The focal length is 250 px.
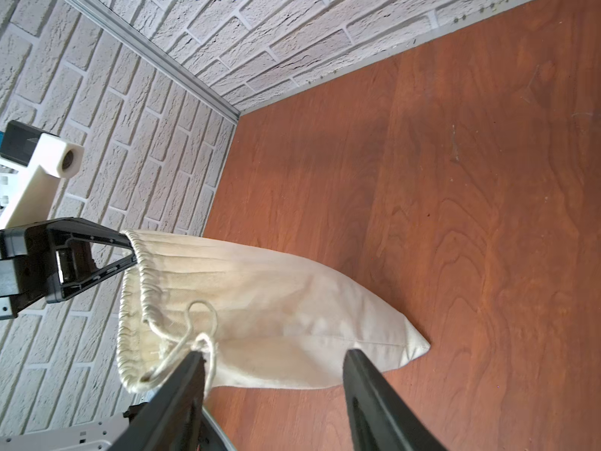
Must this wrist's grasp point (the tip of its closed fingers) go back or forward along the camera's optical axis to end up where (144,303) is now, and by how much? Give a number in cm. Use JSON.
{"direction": "forward", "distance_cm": 3.8}

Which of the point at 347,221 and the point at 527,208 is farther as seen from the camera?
the point at 347,221

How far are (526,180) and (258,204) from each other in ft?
1.52

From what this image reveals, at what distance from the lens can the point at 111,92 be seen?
0.60 meters

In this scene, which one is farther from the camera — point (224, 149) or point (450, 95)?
point (224, 149)

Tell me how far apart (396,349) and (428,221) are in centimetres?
16.1

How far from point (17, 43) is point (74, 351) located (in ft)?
2.17

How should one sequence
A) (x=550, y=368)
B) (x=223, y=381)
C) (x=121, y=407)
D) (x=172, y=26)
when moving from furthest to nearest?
1. (x=121, y=407)
2. (x=172, y=26)
3. (x=550, y=368)
4. (x=223, y=381)

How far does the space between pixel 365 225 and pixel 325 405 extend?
0.25m

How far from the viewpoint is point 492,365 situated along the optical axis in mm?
279

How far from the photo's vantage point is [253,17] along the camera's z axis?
50.5 cm

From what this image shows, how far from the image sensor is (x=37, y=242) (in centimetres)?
18.7

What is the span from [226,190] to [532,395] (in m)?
0.68

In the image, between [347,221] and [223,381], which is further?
[347,221]

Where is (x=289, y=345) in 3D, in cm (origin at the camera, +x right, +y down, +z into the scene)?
(-1.0, 8.7, 19.8)

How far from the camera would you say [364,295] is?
0.918 feet

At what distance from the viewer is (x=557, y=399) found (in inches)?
9.78

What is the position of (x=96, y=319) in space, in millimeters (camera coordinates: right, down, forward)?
(-534, 229, 613)

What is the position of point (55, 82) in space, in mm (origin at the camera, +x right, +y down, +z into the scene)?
(-558, -303, 516)

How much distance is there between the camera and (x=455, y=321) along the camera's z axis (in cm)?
30.8

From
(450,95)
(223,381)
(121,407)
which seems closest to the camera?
(223,381)

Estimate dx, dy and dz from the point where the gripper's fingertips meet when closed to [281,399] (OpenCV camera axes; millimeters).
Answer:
(-23, 213, 316)

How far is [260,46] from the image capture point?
0.57 m

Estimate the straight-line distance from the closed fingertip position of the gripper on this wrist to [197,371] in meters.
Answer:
0.03

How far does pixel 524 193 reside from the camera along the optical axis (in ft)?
1.00

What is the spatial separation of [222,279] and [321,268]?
108mm

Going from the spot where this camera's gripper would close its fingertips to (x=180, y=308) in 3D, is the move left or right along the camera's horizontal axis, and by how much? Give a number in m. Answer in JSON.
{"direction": "left", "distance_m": 0.064}
